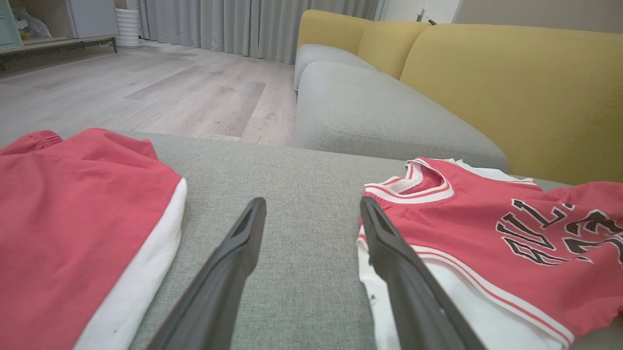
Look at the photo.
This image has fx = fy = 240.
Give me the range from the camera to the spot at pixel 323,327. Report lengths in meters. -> Approximately 0.14 meters.
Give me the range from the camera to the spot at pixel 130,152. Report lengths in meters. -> Approximately 0.20 meters.
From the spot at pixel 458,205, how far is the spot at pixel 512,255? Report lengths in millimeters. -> Approximately 61 millimeters.
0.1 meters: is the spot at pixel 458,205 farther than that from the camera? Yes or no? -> Yes.
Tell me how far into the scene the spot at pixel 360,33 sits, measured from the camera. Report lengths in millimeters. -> Approximately 2366 millimeters.
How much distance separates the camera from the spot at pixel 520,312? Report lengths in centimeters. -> Approximately 15 centimeters.
